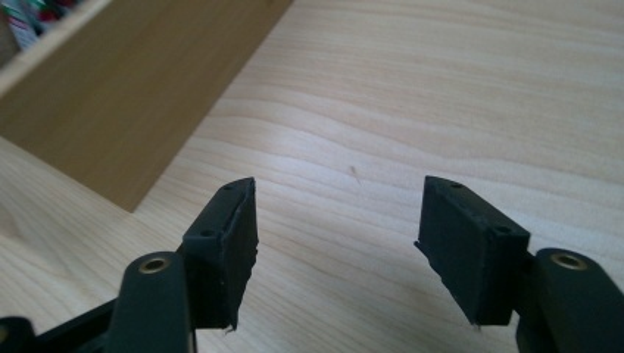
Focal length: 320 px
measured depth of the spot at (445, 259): 8.5 centimeters.
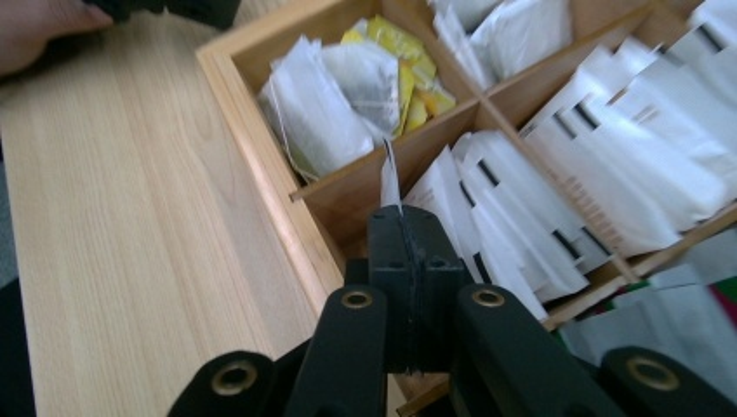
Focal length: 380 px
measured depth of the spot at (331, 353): 5.5 centimeters.
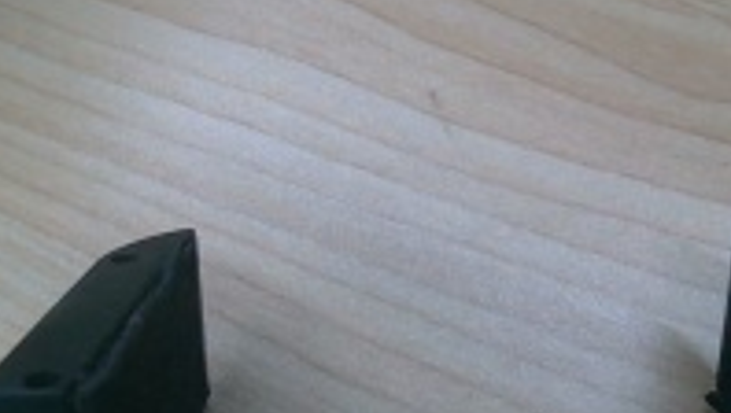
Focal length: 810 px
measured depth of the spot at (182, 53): 13.6 centimeters.
